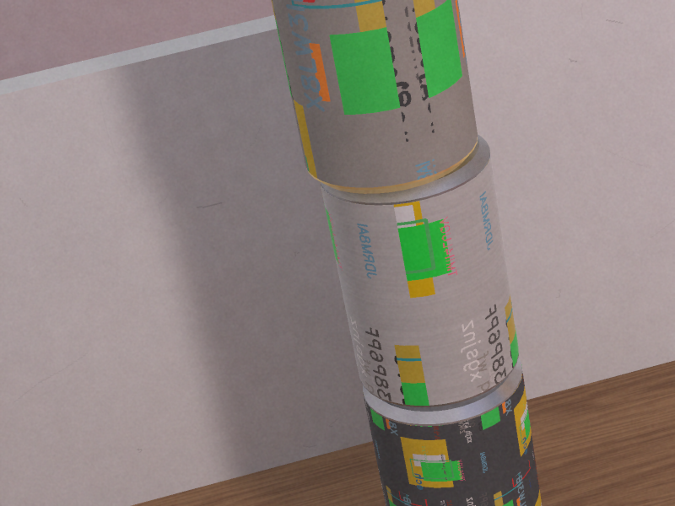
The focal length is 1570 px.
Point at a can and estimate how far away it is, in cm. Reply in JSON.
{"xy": [427, 287], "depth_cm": 65.8}
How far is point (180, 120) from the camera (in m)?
0.765
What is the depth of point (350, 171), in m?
0.635
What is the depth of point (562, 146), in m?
0.813
